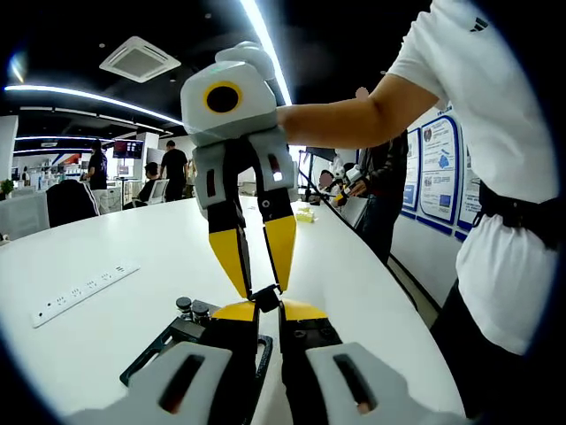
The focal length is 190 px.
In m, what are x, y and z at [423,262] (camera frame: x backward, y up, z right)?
(-1.597, -0.546, 1.698)

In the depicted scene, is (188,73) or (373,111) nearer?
(373,111)

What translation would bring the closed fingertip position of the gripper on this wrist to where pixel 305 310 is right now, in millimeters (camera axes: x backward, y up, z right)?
(23, 6, 13)

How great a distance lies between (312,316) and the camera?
86mm

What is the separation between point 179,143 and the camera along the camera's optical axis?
222.37 inches

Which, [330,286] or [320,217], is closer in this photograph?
[330,286]

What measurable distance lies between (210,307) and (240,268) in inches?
4.96

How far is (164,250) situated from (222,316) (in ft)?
1.440

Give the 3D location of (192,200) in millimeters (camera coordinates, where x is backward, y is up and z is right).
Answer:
(-1302, 109, -626)

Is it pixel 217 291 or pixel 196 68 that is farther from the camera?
pixel 196 68

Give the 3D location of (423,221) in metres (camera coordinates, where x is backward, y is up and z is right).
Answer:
(-1.723, -0.081, 1.772)

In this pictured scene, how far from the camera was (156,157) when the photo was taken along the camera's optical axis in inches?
132.23

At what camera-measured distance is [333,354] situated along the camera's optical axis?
1.96 inches

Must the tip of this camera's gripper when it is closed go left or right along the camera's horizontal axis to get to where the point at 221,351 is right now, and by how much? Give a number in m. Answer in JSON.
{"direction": "left", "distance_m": 0.023}

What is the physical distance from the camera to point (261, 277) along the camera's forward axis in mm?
371

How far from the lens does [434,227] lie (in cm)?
148.7

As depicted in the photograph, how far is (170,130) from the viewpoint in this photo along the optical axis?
214.12 inches

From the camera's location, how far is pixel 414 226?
6.243 feet

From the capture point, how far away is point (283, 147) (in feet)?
0.482

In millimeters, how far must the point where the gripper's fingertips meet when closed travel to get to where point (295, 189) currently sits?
80

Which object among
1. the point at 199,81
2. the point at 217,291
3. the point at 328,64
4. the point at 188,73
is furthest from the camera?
the point at 188,73

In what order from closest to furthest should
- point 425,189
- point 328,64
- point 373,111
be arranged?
point 373,111, point 425,189, point 328,64

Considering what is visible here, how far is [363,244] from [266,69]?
25.92 inches

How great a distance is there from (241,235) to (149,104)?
17.503ft

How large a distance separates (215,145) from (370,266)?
47.8 cm

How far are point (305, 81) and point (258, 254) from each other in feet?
11.928

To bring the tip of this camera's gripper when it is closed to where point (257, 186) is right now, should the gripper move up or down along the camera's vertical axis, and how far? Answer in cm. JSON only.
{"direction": "up", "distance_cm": 8.0}
